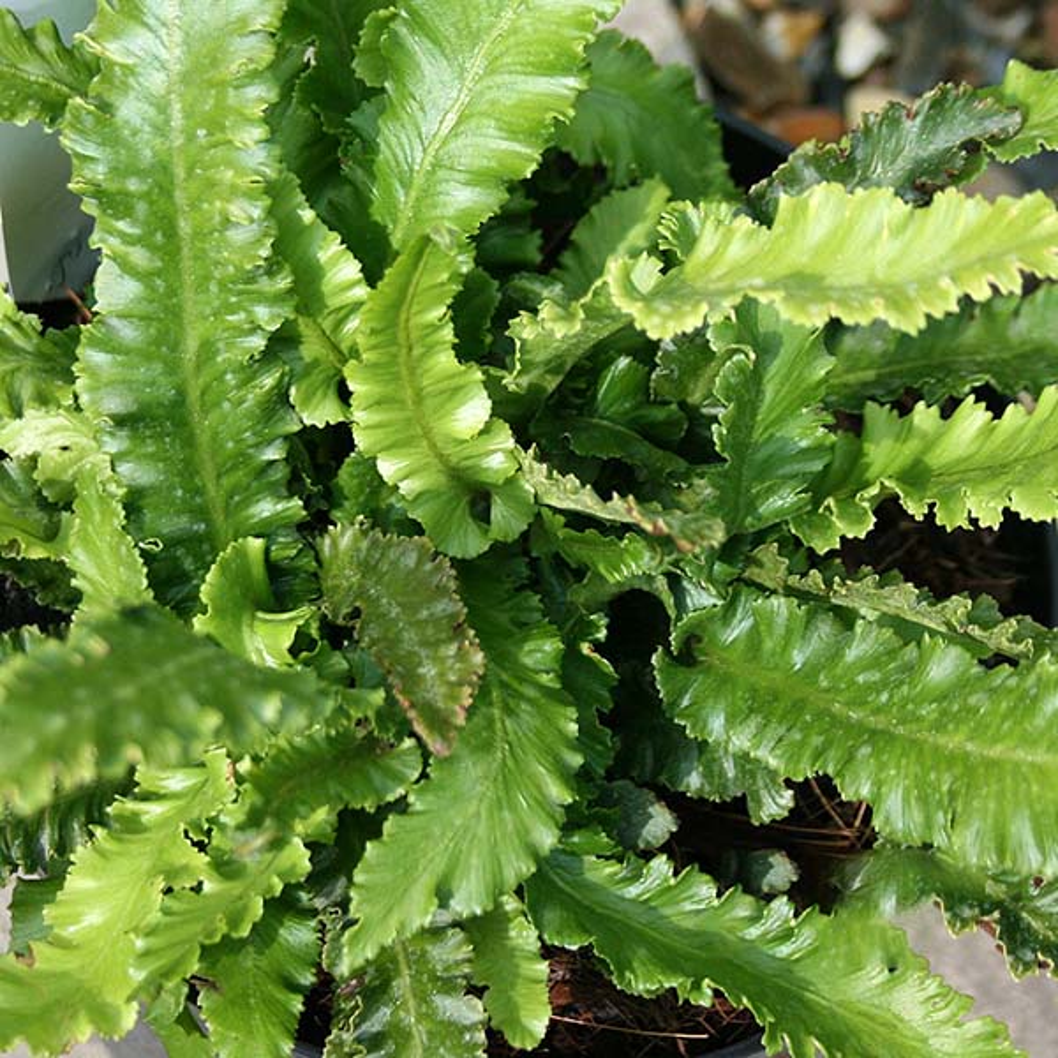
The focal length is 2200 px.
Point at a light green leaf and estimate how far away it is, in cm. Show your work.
Location: (476, 787)
Opposite edges: (350, 974), (551, 628)
Apparent size = sqrt((551 - 350)**2 + (974 - 628)**2) = 400 px
Physical size ~ 9.6 cm
Distance = focal length * physical size / apparent size = 2200 * 9.6 / 400 = 52.8 cm
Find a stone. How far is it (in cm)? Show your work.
Location: (859, 44)
Opposite edges: (849, 80), (868, 14)
Apparent size = sqrt((868 - 849)**2 + (80 - 14)**2) = 69 px
Physical size ~ 2.9 cm
Distance = focal length * physical size / apparent size = 2200 * 2.9 / 69 = 92.5 cm
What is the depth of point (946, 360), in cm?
59.7
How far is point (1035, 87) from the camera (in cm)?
57.1
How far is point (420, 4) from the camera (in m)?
0.546
